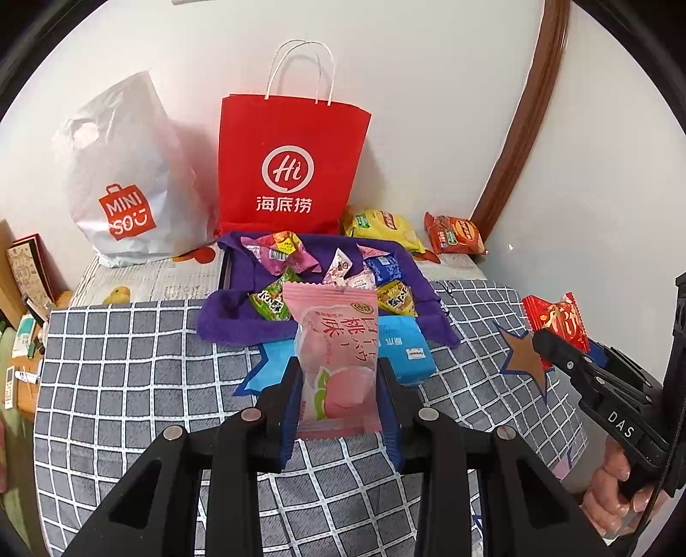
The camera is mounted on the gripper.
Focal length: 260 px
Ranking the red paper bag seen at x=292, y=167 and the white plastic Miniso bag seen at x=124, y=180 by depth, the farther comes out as the red paper bag.
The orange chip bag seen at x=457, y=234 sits 62.4 cm from the camera.
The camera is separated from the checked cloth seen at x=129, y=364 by 24.8 cm.
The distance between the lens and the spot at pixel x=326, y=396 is 10.6 cm.
